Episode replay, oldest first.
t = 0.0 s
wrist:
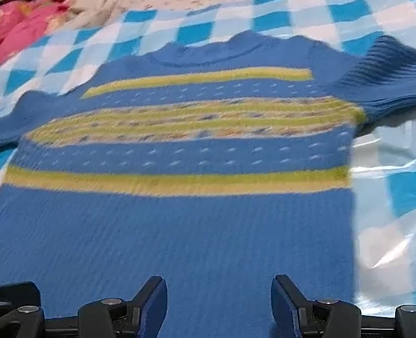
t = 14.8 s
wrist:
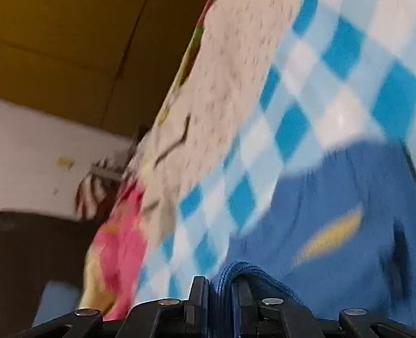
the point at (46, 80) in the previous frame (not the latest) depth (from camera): 21.6 inches
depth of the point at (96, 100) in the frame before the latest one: 16.6 inches
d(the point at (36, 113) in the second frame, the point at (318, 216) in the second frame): 96.7 inches
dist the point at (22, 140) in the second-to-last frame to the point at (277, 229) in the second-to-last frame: 12.4 inches
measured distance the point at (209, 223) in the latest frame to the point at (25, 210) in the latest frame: 54.7 inches
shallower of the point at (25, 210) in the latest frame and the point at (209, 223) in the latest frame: the point at (209, 223) in the latest frame
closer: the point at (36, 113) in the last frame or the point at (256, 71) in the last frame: the point at (256, 71) in the last frame
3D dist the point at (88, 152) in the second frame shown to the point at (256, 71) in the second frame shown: 74.9 inches
